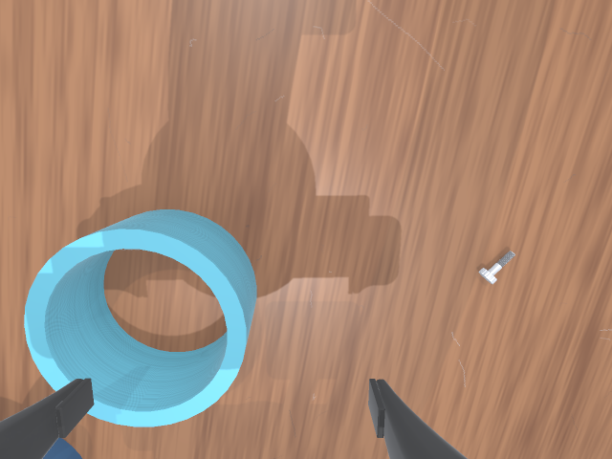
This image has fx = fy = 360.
1. Please tell me the depth of the bolt near [496, 268] as seen from the camera. (Unit: metres) No need to be exact. Use a full sentence.
Relative to the camera, the bolt near [496, 268] sits at a depth of 0.20m.
2. Is the spot at pixel [488, 196] more distant from the camera than 0.34m? Write 1 for yes and 0 for no.
0
3. Figure out the depth difference between the spot at pixel [9, 106] and the closer spot at pixel [65, 270]
(Unit: metres) No need to be exact. Use a full sentence.
Along the viewing axis, the spot at pixel [9, 106] lies beyond the spot at pixel [65, 270] by 0.03m.
4. Please compute the straight-line distance between the bolt near [496, 268] and the spot at pixel [488, 196]. (Unit: metres) No need to be exact. Use a full sentence.
The distance separating the bolt near [496, 268] and the spot at pixel [488, 196] is roughly 0.04m.
